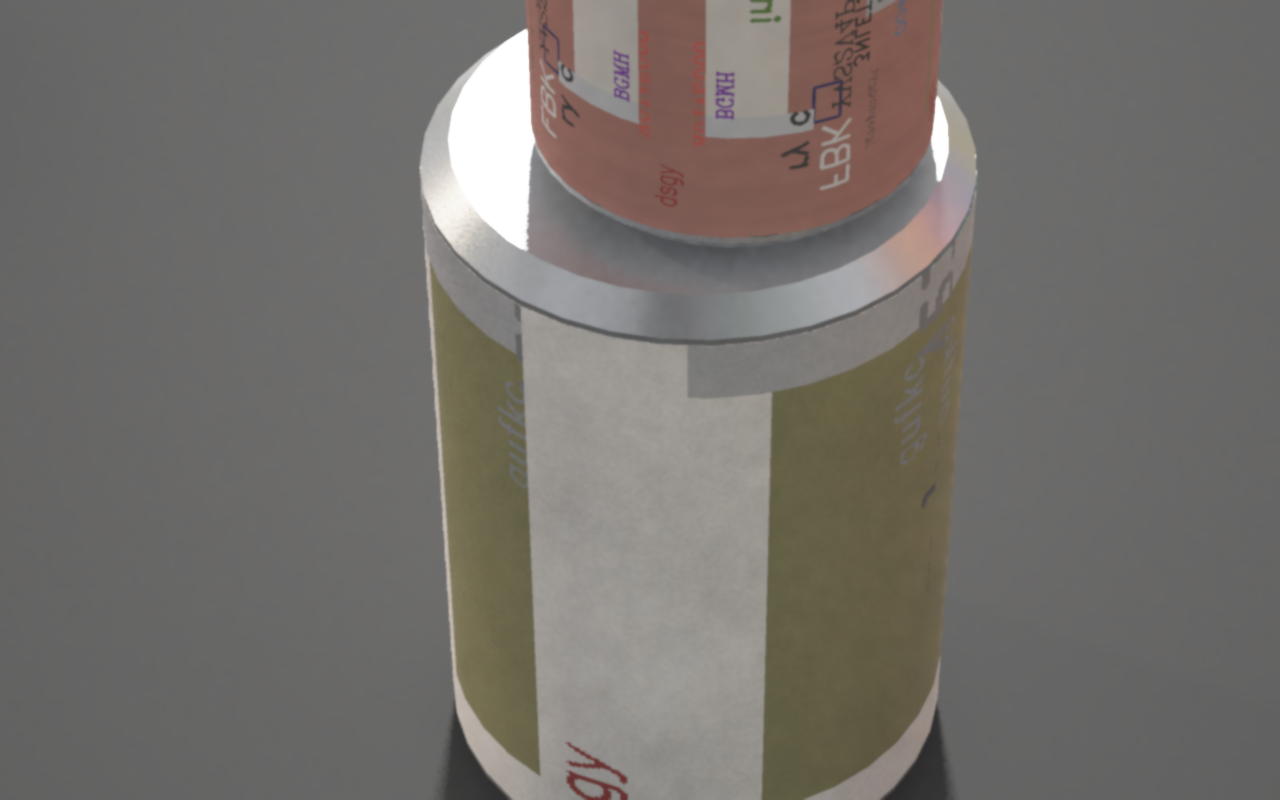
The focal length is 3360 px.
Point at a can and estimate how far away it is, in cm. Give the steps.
Position in the image: (689, 474)
Edge pixels: (436, 408), (955, 448)
Size in the image = √((955 - 436)² + (448 - 408)²) = 521 px
True size ≈ 7.2 cm
Depth = focal length × true size / size in the image = 3360 × 7.2 / 521 = 46.4 cm
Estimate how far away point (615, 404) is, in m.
0.429
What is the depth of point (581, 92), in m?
0.415
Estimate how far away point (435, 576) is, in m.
0.538
